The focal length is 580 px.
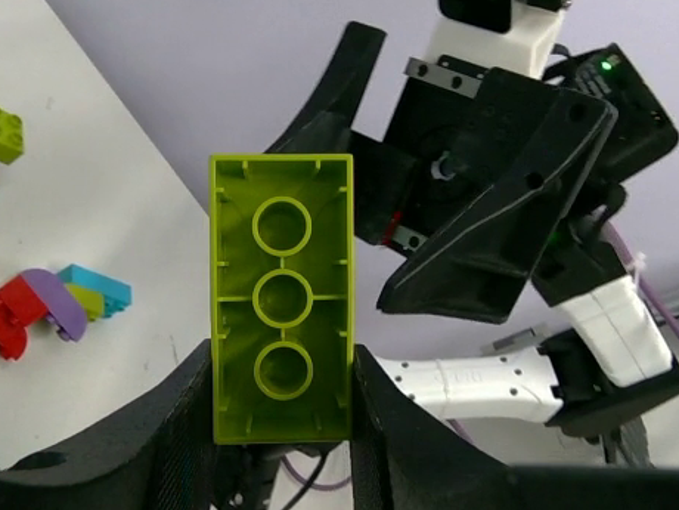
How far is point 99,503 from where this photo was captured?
0.06 m

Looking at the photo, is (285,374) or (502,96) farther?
(502,96)

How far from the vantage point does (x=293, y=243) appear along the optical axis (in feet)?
0.42

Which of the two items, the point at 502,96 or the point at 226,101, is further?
the point at 226,101

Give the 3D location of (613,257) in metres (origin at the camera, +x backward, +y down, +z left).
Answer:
(-0.399, 0.002, -0.185)

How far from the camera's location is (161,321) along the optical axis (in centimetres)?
57.9

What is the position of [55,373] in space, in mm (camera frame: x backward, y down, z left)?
(-438, 93, 224)

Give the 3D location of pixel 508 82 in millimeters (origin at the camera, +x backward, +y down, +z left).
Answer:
(-264, -77, -75)

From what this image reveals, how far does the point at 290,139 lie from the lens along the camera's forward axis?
0.885 feet

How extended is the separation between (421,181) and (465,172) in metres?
0.03

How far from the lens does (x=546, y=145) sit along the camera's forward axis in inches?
9.32

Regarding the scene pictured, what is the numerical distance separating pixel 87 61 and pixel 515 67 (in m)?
0.55

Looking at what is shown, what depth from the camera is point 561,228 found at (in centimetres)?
35.7

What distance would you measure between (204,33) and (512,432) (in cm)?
84.6

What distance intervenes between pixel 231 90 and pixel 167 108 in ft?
0.28

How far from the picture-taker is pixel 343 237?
128 mm

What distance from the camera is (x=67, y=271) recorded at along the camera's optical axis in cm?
46.5

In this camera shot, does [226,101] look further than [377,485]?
Yes

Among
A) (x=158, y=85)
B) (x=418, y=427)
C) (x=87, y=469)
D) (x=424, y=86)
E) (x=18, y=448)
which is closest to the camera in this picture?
(x=87, y=469)

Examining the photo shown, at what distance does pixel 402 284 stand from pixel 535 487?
17.5 centimetres

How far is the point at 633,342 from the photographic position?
489mm

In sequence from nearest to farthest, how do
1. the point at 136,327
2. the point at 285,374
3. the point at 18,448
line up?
the point at 285,374 → the point at 18,448 → the point at 136,327

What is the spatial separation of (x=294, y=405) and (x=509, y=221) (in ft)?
0.51
